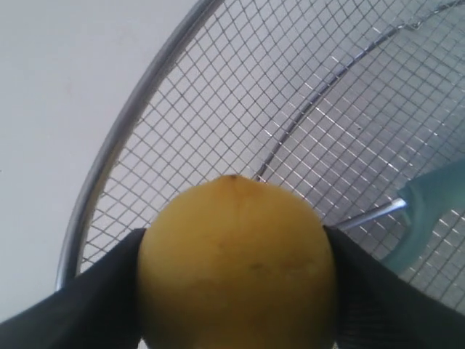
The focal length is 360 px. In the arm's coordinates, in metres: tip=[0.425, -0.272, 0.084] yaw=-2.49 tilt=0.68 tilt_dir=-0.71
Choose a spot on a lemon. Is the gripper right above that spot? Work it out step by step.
Lemon: at (237, 268)
Where the gripper would land: (236, 253)
Offset right in the picture ≈ 0.006 m
Offset up in the picture ≈ -0.005 m
Picture right, in the arm's axes = (cos(yaw), sin(yaw)) = (cos(-2.49), sin(-2.49)) = (-0.795, -0.606)
Picture up, in the arm's axes = (-sin(yaw), cos(yaw)) = (0.606, -0.795)
Move = offset right * picture right + offset up * picture up = 0.006 * (-0.795, -0.606) + (-0.005) * (0.606, -0.795) = (-0.008, 0.000) m
New position = tip + move = (0.425, -0.272) + (-0.008, 0.000) = (0.417, -0.272) m
Distance to move = sqrt((-0.008)^2 + 0.000^2) = 0.008 m
Lined up (within 0.02 m)? 0.008 < 0.02, so yes
